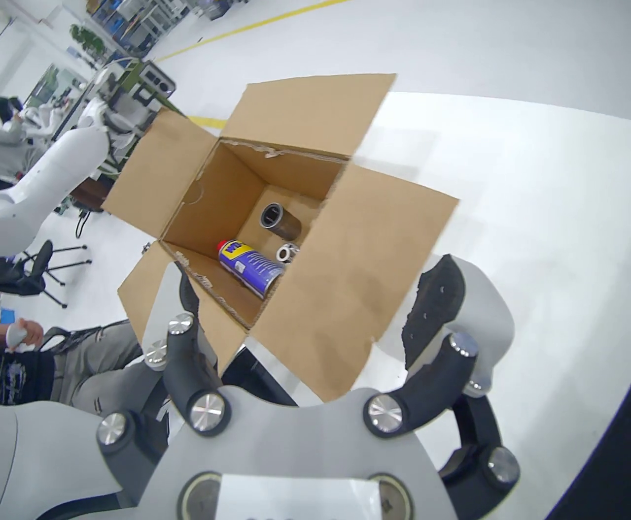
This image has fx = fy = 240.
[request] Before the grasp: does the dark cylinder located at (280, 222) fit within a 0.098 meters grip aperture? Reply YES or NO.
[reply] YES.
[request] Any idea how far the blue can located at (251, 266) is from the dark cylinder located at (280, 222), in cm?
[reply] Approx. 9.4 centimeters.
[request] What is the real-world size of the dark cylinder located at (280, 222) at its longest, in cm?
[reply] Approx. 8.4 centimeters.
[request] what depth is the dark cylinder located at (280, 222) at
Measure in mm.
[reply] Approx. 423 millimeters.
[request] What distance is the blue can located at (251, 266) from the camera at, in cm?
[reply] Approx. 41.8 centimeters.
